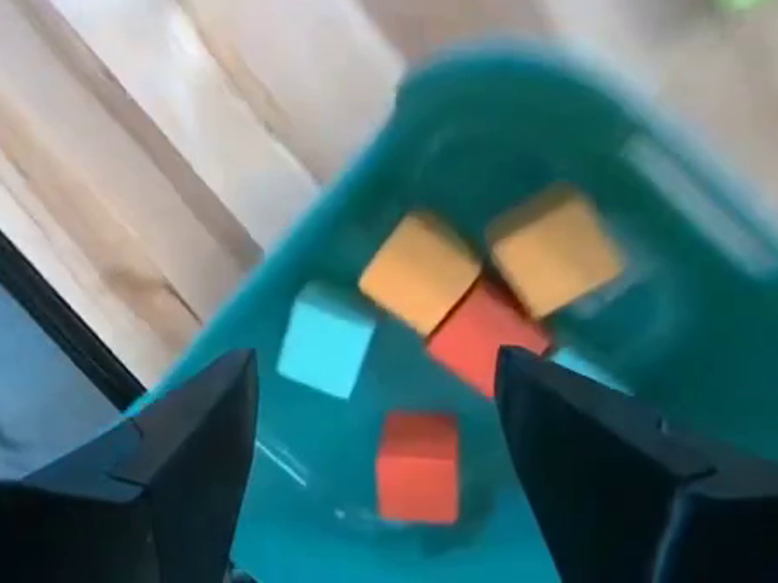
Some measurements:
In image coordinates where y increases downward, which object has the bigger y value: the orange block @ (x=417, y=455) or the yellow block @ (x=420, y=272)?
the orange block
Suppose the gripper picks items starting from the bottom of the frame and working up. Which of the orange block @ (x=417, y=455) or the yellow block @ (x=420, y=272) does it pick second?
the yellow block
